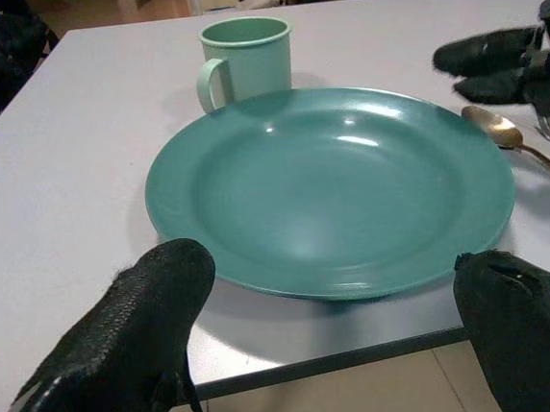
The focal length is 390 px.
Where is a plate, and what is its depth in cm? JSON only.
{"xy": [335, 194], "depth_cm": 27.5}
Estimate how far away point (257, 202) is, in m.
0.271
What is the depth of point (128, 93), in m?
0.440
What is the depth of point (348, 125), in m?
0.322
